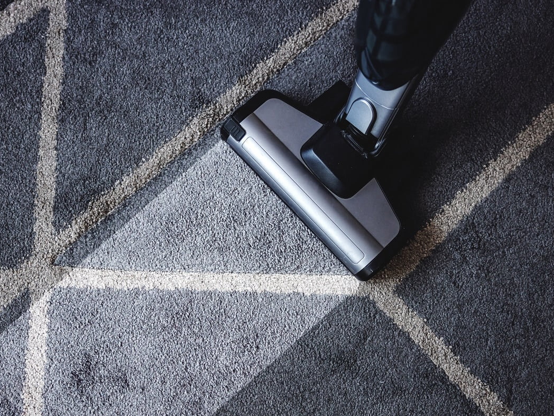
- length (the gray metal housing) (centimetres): 22
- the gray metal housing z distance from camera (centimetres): 73
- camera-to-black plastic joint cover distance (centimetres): 70
